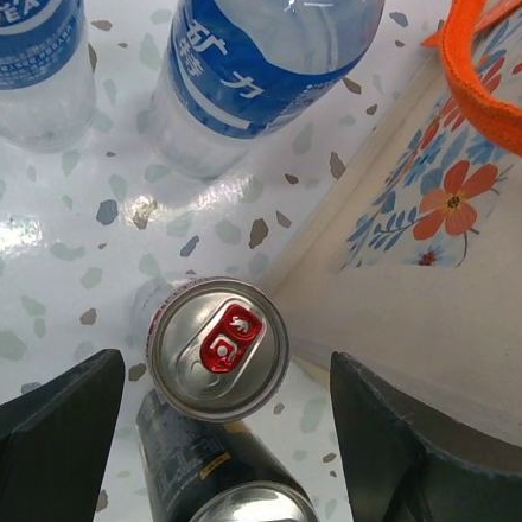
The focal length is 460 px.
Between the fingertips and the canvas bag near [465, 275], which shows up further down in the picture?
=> the fingertips
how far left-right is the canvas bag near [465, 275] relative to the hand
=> 8.6 cm right
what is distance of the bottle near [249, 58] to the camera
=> 14.0 cm
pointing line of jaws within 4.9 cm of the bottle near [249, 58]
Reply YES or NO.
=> NO
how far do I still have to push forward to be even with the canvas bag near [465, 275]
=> 3.2 cm
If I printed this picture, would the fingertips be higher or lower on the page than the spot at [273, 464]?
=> higher
